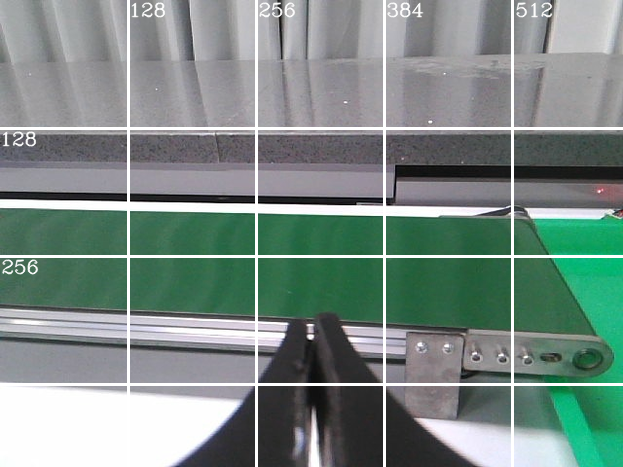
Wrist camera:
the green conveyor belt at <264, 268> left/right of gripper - Left.
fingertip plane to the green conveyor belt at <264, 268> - 22.8cm.
